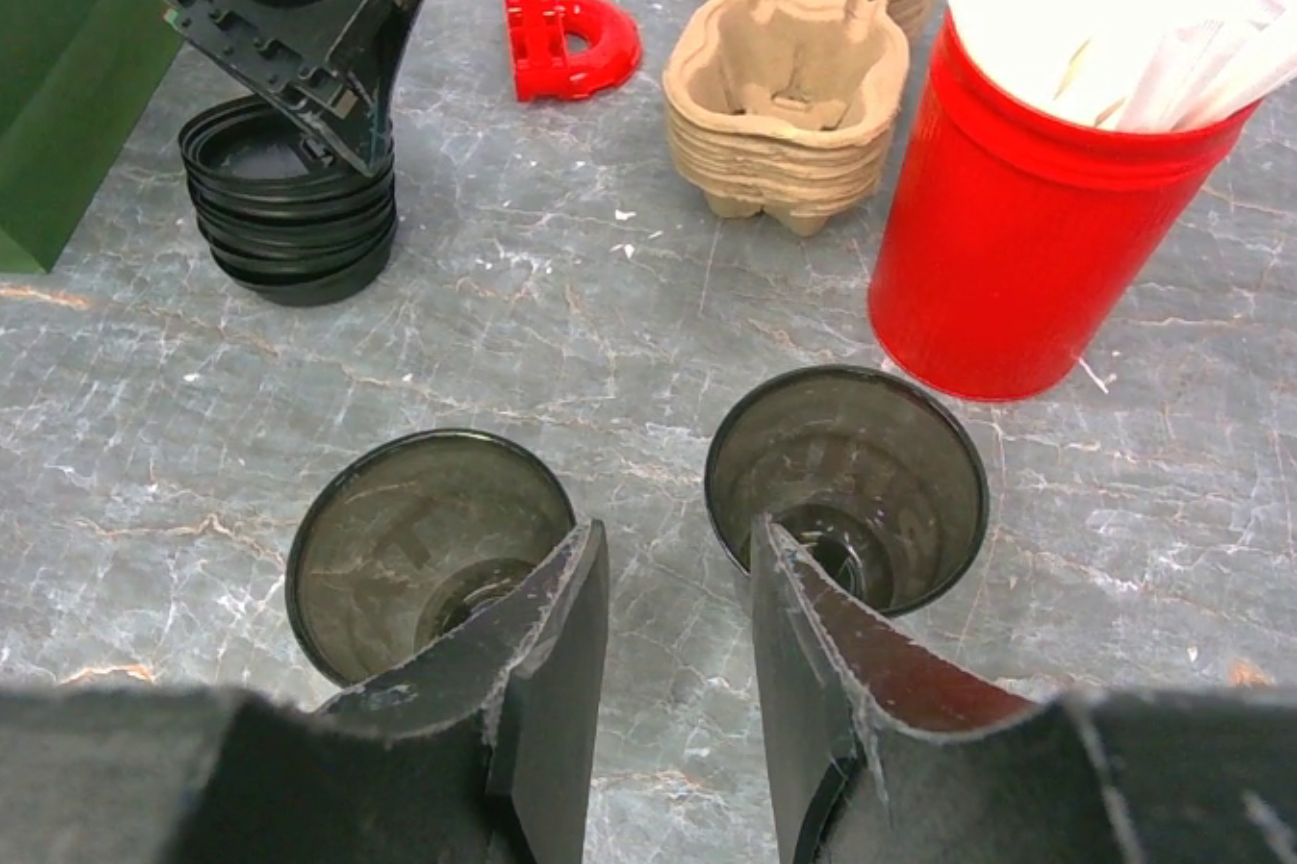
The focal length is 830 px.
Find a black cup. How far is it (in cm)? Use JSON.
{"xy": [437, 520], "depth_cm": 29.9}
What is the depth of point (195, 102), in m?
0.493
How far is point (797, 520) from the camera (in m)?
0.351
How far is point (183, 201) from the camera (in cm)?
45.4
